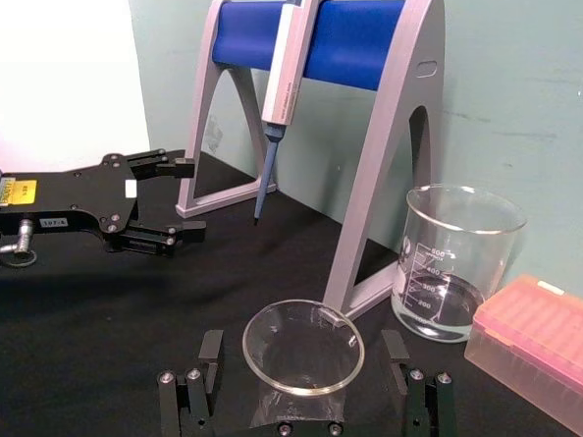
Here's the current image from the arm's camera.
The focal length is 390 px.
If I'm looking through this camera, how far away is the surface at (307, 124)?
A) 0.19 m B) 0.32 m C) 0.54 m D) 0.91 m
C
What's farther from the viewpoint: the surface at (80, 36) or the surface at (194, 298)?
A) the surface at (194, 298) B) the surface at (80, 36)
B
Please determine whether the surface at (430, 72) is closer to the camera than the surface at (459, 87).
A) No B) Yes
B
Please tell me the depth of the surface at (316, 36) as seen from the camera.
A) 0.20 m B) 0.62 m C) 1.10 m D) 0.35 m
D
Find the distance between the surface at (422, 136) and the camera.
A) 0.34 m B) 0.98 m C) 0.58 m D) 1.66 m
A
